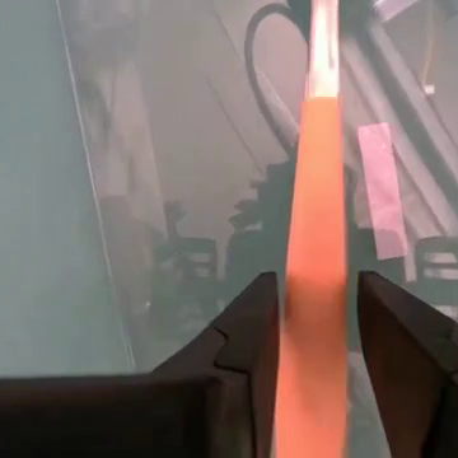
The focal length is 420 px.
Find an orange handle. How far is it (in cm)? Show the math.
Position in the image: (313, 406)
Edge pixels: (286, 276), (344, 279)
Size in pixels = √((344 − 286)² + (279 − 276)²) = 58 px
Physical size ≈ 1.4 cm
Depth = focal length × physical size ÷ size in pixels = 420 × 1.4 ÷ 58 = 10.1 cm
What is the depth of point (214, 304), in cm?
12.6
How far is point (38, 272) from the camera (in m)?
0.123
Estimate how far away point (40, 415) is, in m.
0.036
